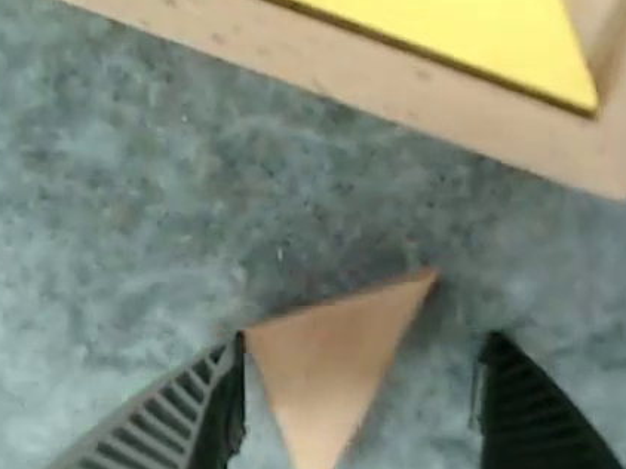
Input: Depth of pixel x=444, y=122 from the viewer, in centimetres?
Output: Somewhere near 10 cm.
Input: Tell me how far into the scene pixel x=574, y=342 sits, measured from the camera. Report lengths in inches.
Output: Somewhere near 4 in.
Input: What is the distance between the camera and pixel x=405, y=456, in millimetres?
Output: About 124 mm from the camera.
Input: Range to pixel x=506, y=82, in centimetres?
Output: The depth is 9 cm.
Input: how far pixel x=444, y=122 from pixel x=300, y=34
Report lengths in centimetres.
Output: I get 2 cm.
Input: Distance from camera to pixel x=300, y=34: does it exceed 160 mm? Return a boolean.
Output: false
